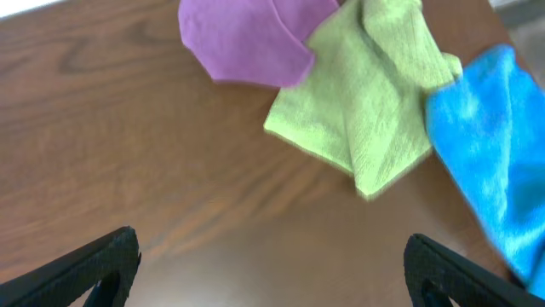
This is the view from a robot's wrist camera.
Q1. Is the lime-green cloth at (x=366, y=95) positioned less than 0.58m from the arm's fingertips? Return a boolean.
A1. true

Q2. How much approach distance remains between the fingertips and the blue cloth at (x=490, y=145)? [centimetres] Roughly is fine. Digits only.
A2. 19

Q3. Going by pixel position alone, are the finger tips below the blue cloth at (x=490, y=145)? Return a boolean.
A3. true

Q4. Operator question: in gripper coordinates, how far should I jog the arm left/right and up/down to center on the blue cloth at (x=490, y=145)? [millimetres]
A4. 230 right / 42 down

